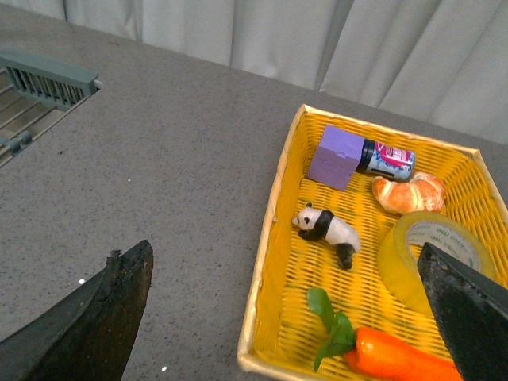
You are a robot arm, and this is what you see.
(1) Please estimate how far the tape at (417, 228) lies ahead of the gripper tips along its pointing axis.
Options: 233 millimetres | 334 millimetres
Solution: 233 millimetres
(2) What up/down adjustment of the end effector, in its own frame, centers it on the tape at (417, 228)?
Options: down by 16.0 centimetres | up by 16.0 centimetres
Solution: down by 16.0 centimetres
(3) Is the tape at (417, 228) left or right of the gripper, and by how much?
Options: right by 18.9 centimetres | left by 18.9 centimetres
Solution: right by 18.9 centimetres
